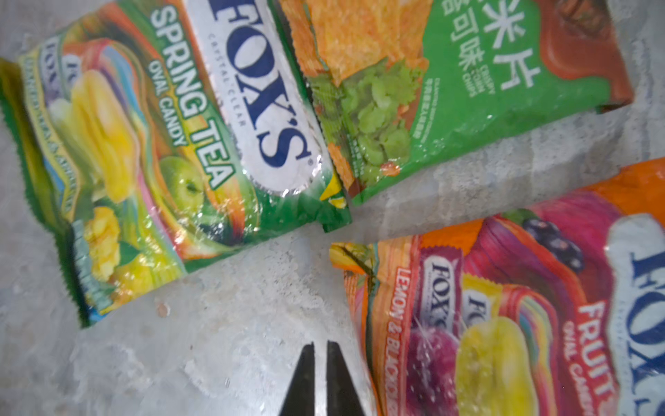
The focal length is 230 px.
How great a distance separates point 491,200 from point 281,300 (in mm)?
122

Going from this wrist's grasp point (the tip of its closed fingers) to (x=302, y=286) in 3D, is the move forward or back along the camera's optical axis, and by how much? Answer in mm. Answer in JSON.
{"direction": "forward", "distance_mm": 34}

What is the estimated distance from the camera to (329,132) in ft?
0.349

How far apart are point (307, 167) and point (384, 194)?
0.158ft

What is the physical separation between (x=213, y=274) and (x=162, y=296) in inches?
1.29

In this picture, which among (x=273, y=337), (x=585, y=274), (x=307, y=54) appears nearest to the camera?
(x=585, y=274)

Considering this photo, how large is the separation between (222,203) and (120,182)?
48 millimetres

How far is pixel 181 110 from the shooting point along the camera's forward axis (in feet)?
0.309

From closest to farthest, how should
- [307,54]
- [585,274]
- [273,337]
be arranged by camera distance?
[585,274]
[307,54]
[273,337]

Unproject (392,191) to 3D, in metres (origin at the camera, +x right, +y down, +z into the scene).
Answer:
(0.038, -0.016, 0.125)

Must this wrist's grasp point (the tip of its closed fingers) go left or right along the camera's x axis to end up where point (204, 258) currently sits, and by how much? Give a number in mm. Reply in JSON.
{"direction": "left", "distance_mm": 53}

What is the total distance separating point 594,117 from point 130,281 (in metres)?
0.239

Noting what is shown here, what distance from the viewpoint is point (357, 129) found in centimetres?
10.6

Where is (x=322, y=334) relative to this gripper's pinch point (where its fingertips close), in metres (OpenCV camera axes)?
(0.002, 0.006, 0.033)

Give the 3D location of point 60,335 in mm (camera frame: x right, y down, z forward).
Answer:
(-156, 62, 139)

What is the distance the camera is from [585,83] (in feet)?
0.315

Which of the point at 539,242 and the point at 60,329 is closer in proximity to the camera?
the point at 539,242

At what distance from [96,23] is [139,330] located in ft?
0.466

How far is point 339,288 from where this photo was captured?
0.127m

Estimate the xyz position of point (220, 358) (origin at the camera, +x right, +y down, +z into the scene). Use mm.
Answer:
(-56, 71, 132)

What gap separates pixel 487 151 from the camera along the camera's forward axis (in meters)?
0.121

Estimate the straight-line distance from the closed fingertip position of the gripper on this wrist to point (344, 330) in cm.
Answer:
3.5

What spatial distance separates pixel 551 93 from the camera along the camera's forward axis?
3.79 inches

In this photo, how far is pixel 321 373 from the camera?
5.02 inches

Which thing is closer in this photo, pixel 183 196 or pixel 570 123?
pixel 183 196

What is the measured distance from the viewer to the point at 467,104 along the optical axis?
0.099m
